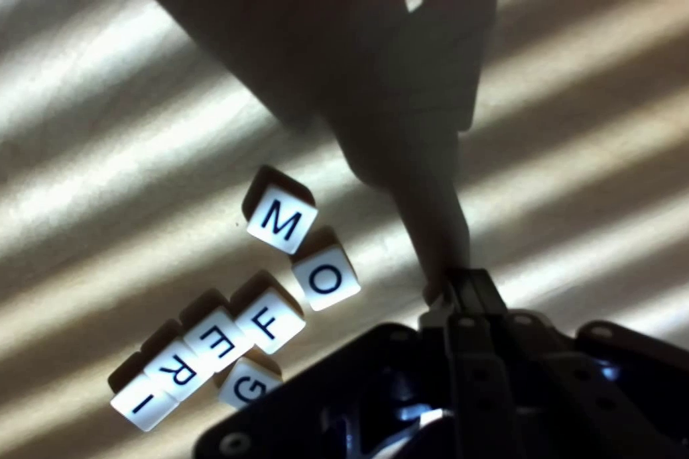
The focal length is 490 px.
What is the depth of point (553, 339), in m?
0.121
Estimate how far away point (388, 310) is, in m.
0.178
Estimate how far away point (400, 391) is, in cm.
12.2
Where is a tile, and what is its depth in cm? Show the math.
Pixel: (323, 272)
Edges: (314, 253), (338, 301)
Apparent size = sqrt((338 - 314)**2 + (301 - 253)**2) = 54 px
Real size ~ 1.9 cm
Depth = focal length * real size / apparent size = 490 * 1.9 / 54 = 17.2 cm
